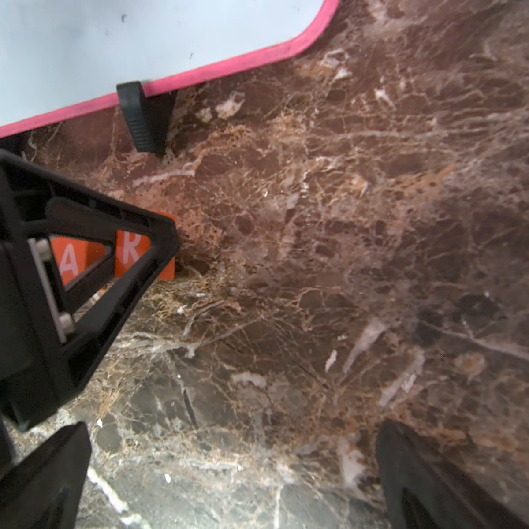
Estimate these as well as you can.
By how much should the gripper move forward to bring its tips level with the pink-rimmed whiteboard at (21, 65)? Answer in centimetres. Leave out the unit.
13.4
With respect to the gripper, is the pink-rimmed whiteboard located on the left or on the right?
left
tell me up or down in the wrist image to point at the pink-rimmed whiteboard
up
